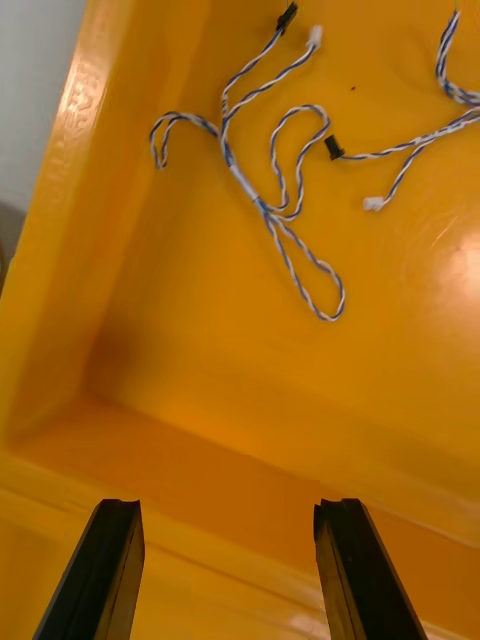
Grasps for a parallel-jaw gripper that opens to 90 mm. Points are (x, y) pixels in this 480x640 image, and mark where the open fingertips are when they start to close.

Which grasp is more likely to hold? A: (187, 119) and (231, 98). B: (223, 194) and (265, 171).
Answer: B

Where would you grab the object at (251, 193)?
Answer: [[219, 188], [262, 166]]

